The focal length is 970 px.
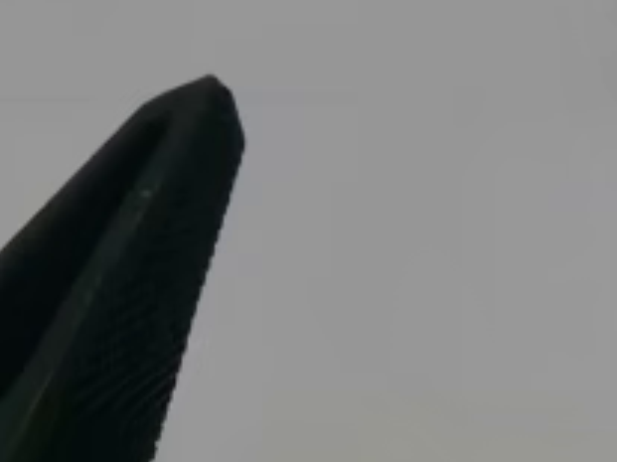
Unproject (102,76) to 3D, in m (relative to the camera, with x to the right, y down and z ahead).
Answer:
(-0.072, -0.057, 0.373)

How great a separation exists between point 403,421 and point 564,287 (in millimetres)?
63

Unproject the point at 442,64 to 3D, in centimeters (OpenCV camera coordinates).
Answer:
(4.9, -6.1, 35.4)

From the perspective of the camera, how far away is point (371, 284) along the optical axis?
29.2 centimetres

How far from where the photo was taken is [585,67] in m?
0.343

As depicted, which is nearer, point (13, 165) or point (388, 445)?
point (388, 445)

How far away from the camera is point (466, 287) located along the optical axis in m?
0.285

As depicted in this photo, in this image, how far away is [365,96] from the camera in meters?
0.348

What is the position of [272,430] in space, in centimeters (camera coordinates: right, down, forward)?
(-0.8, 5.1, 26.4)

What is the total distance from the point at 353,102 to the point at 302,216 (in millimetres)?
55

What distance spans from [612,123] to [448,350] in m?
0.108

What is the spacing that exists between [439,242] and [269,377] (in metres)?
0.065

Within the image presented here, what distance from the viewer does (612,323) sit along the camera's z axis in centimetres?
26.9

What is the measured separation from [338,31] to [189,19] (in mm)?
59

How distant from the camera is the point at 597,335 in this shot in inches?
10.50

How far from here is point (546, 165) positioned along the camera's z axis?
1.027 feet

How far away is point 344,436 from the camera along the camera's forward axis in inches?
10.24

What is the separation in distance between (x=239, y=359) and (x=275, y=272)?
31 millimetres

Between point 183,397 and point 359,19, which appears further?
point 359,19

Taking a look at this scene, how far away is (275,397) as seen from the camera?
0.890 ft
